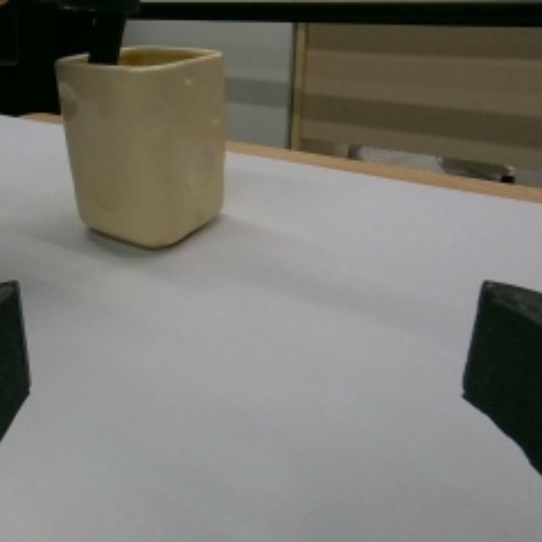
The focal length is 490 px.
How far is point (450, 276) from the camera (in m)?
0.277
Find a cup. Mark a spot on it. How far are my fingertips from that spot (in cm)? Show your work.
Where the fingertips would meet: pixel (241, 299), depth ≈ 11.2 cm
Cup: pixel (141, 107), depth ≈ 25.9 cm
Ahead = object depth − fingertip depth = 25.9 − 11.2 = 14.7 cm
Right of the fingertips ≈ -4.1 cm
Down from the fingertips ≈ -9.3 cm
Straight-line distance = √(ahead² + right² + down²) = √(14.7² + (-4.1)² + (-9.3)²) = 17.9 cm
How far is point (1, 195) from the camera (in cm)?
40.1
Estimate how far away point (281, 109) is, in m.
1.507
